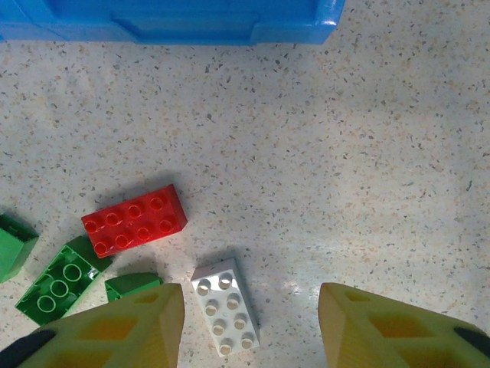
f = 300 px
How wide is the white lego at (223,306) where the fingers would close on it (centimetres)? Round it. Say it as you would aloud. Three centimetres.
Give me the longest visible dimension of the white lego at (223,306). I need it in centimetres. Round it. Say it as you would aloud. Six centimetres.
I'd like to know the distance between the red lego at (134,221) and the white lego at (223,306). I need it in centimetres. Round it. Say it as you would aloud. Nine centimetres.
